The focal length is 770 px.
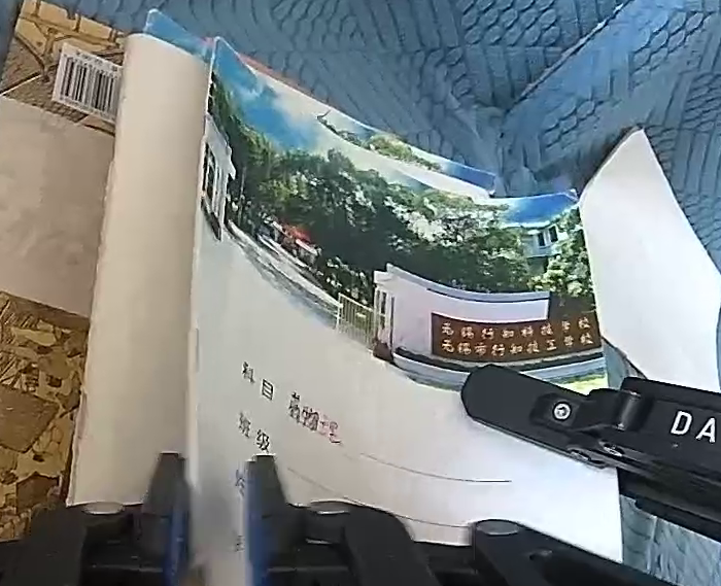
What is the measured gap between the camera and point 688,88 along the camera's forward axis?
47.1 centimetres

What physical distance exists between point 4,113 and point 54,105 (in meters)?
0.02

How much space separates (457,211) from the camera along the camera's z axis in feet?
1.02

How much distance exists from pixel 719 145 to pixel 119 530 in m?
0.53

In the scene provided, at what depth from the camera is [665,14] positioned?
0.40m

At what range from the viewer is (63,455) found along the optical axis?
0.20 meters

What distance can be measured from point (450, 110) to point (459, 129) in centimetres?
1.2

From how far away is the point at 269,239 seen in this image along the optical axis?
239mm

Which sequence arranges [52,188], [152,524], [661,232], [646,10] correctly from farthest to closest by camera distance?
1. [661,232]
2. [646,10]
3. [52,188]
4. [152,524]

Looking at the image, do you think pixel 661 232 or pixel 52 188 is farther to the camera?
pixel 661 232

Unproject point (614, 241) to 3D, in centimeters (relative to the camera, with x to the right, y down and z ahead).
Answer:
(17.8, -3.5, 52.0)

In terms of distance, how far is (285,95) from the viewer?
11.31 inches

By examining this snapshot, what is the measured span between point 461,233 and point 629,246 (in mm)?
277

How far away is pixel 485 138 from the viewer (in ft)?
1.52

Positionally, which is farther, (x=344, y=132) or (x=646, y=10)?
(x=646, y=10)

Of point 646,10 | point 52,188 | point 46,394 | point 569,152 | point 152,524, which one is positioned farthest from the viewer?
point 569,152

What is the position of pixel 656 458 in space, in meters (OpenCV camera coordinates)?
(0.087, 0.047, 0.210)

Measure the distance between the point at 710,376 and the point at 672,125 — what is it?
0.19 metres

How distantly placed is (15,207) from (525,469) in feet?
0.61

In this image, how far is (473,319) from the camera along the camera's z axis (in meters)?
0.28

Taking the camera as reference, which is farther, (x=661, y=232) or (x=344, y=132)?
(x=661, y=232)

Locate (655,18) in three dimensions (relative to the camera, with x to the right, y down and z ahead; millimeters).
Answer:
(176, -155, 406)

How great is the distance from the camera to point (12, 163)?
238 mm
